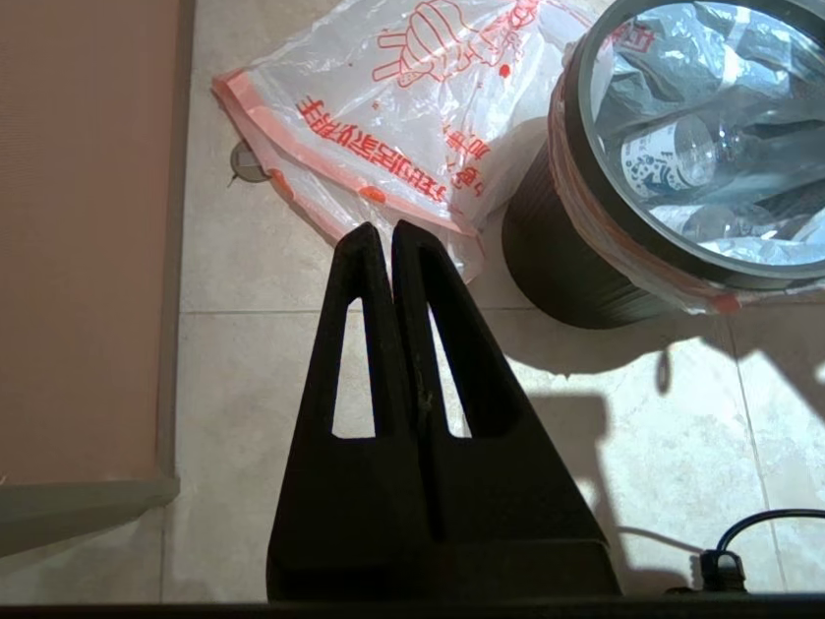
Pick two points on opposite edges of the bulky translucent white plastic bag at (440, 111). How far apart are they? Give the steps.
Actual size: about 40.9 cm
Edges: (300, 206), (586, 15)
Size in pixels = sqrt((586 - 300)^2 + (206 - 15)^2) = 344 px
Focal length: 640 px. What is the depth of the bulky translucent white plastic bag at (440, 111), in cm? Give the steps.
Depth = focal length * actual size / size in pixels = 640 * 40.9 / 344 = 76.1 cm
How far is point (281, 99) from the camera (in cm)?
73.2
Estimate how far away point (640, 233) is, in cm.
42.6
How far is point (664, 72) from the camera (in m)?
0.516
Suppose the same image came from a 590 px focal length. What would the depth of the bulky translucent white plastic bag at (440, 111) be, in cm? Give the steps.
Depth = focal length * actual size / size in pixels = 590 * 40.9 / 344 = 70.1 cm
